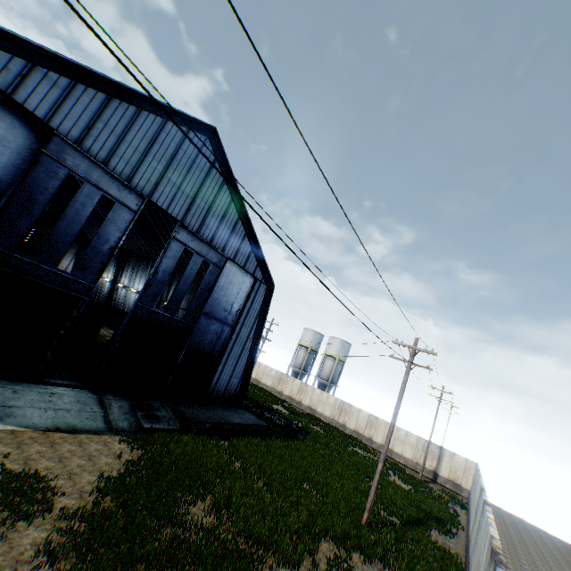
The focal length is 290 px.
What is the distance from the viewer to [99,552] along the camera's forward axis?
6863 mm

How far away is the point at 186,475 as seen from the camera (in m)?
11.5

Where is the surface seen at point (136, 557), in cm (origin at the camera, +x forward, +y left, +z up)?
(738, 384, -702)

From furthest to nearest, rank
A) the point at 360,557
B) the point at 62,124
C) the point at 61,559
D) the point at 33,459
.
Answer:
the point at 62,124 > the point at 360,557 > the point at 33,459 > the point at 61,559

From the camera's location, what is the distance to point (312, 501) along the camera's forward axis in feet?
45.7

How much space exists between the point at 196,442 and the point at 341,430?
93.0 feet

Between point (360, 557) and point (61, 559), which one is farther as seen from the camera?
point (360, 557)

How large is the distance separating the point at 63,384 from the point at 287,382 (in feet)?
114

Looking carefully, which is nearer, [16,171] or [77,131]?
[16,171]

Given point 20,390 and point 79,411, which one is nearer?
point 20,390

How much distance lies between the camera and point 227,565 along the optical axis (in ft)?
26.3

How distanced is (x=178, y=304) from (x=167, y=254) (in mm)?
3374

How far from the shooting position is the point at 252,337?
2519 centimetres

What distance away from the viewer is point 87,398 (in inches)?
558

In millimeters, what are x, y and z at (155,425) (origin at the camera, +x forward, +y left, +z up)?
(15406, 7005, -7535)

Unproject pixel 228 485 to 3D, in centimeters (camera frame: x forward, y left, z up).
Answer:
(1161, 230, -814)

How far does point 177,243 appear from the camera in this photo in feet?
58.2

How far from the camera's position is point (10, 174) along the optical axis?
12.0 m

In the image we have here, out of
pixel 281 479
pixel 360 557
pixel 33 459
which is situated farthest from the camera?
pixel 281 479

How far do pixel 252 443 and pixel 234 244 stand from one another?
13.9 m

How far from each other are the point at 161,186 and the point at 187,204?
1.95 meters

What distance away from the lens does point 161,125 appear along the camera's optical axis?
1595 centimetres

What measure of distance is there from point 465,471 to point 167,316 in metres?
34.7
